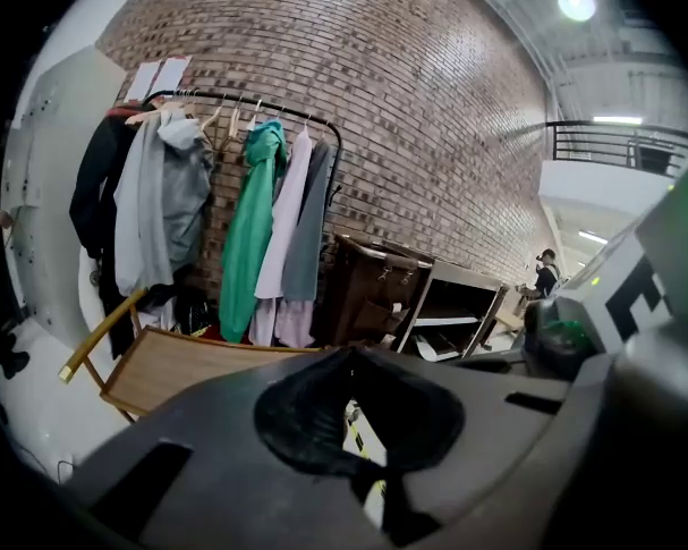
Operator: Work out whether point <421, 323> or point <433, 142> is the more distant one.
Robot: Point <433, 142>.
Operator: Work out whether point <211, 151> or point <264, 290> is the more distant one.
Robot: Point <211, 151>.
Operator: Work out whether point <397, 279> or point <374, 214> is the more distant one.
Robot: Point <374, 214>.
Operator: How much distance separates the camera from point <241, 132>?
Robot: ~648 millimetres.
